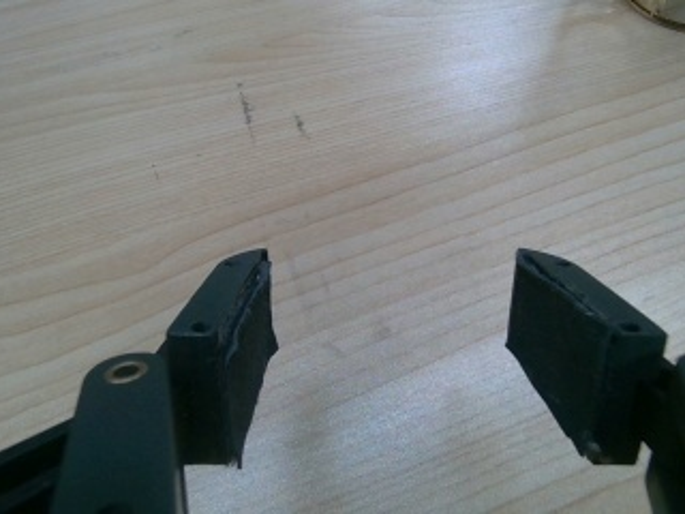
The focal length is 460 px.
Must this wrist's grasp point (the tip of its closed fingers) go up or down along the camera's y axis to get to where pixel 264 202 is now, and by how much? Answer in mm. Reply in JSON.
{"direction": "up", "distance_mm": 27}

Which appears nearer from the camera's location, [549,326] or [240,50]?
[549,326]

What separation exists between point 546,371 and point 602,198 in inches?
4.21

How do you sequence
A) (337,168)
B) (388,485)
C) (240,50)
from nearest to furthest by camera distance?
1. (388,485)
2. (337,168)
3. (240,50)

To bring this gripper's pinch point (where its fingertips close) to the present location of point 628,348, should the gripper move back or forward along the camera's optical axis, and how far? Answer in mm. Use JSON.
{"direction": "back", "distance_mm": 42}

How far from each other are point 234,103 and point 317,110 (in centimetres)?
3.9

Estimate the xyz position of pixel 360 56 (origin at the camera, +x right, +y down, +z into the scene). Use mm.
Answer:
(9, -96, 222)

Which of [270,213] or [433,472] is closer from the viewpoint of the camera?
[433,472]

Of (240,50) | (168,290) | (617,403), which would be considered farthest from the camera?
(240,50)

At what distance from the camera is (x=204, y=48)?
23.4cm

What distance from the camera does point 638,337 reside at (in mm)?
70

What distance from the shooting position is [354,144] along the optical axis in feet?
0.628

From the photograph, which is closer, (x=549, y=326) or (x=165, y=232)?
(x=549, y=326)

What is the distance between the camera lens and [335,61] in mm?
222

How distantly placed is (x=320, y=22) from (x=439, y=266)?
0.156 m

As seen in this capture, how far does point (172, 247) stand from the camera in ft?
0.556

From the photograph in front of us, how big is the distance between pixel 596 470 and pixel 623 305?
0.229 feet

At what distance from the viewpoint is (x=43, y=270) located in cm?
16.7

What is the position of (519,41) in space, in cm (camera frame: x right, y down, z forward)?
(8.5, -10.3, 22.1)

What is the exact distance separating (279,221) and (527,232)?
0.089 metres

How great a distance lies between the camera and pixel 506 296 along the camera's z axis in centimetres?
15.1

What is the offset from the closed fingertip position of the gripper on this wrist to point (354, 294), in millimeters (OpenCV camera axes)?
(-6, 6, 42)

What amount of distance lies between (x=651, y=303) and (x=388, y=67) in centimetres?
14.7

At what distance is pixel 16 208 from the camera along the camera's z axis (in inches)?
7.24

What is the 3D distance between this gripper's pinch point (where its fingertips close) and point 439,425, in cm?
4.8

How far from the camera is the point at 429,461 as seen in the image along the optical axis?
4.96 inches

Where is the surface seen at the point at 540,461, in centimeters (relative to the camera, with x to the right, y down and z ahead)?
(5.3, 5.5, 12.5)
